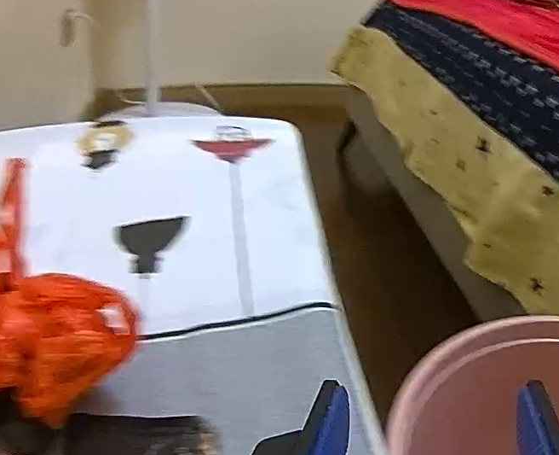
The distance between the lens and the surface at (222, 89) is 1.56 meters.
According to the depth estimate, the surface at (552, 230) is 0.44 meters from the camera.
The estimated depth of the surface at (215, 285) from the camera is 0.33 meters.
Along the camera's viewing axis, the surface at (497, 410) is 0.32 meters out.
